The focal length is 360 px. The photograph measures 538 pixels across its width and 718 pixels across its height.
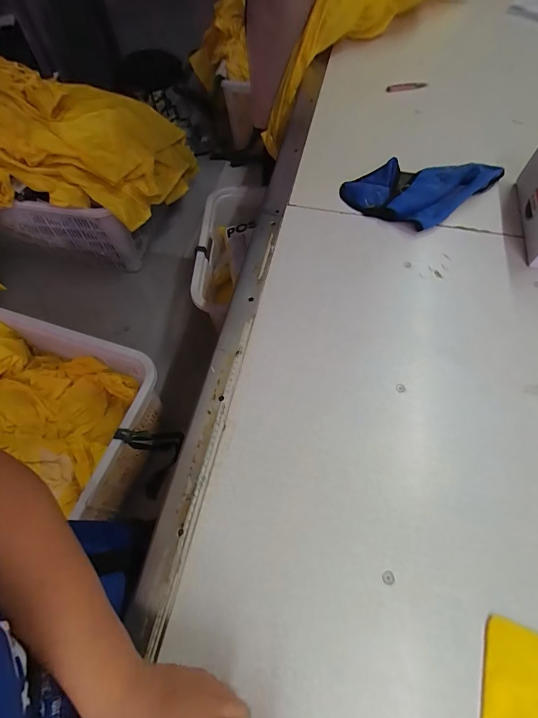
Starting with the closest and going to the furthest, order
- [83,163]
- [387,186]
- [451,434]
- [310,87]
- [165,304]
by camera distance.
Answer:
[451,434], [387,186], [310,87], [83,163], [165,304]

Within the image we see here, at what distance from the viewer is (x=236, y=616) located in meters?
0.404

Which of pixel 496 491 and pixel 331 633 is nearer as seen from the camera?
pixel 331 633

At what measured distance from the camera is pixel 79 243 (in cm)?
151.7

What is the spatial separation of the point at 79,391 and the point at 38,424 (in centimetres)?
15.8

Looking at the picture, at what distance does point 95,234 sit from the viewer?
145.2 centimetres

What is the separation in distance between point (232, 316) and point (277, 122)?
0.931 meters

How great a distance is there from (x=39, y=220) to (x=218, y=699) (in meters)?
1.635

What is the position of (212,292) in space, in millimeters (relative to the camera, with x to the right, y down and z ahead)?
(-215, -252, 1364)

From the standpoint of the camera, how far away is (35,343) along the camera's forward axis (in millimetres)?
1219

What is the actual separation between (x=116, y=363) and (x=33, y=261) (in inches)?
35.66

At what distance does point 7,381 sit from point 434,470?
4.057 ft

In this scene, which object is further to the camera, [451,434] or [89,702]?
[451,434]

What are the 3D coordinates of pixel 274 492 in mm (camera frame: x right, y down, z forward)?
(8, 177, 476)

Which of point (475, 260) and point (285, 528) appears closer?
point (285, 528)

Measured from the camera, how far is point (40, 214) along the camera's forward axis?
137.2cm

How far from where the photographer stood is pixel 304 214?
2.430ft

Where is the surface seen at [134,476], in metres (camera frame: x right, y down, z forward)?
(-0.445, 0.390, 1.194)

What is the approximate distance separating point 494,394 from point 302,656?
429 millimetres

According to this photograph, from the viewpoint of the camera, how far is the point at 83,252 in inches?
62.37

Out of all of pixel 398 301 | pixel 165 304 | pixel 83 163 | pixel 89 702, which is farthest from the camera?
pixel 165 304

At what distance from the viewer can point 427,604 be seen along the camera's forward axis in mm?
409

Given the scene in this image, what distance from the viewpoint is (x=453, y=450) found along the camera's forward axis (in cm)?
49.2
